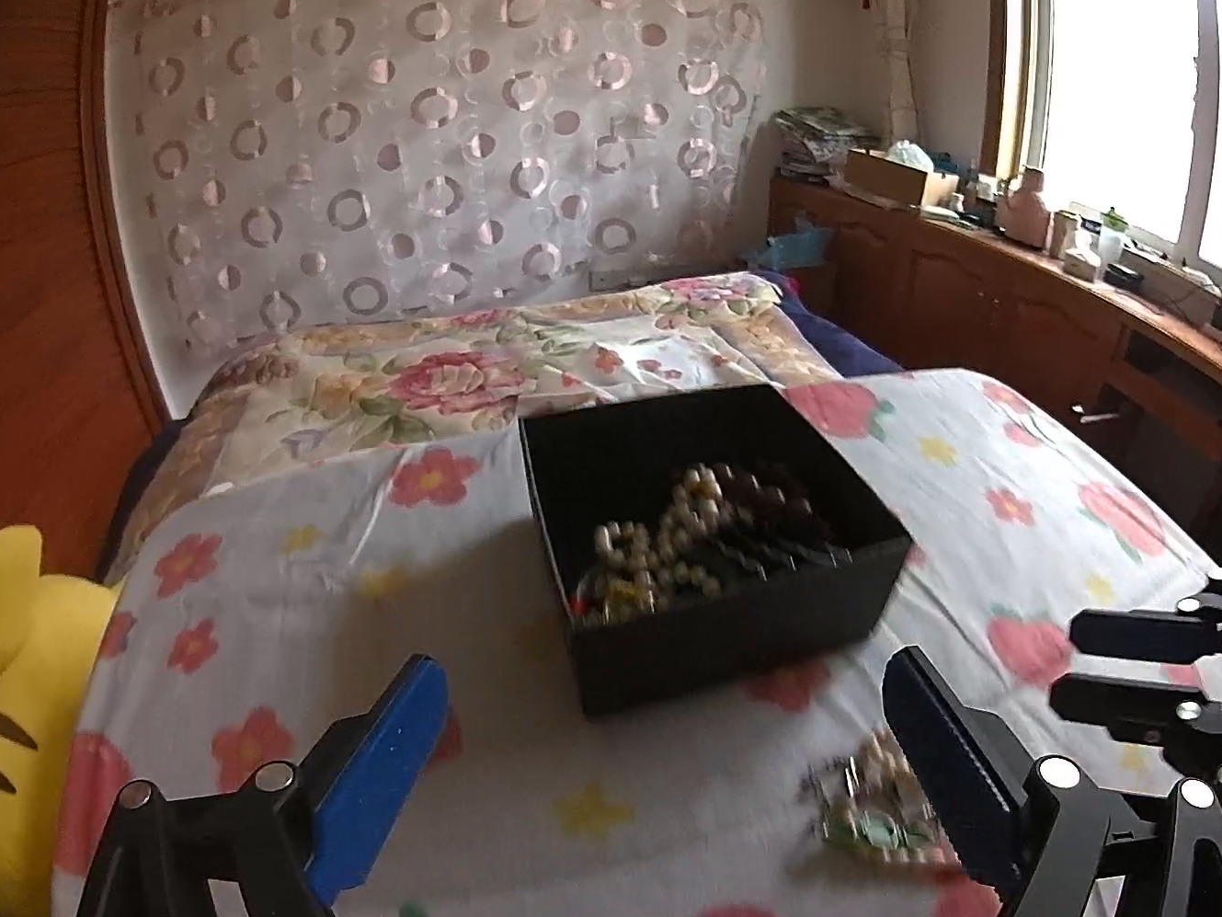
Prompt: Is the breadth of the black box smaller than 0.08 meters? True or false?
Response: False.

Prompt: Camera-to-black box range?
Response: About 0.271 meters.

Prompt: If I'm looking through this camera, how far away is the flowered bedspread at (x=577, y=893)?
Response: About 0.144 meters.

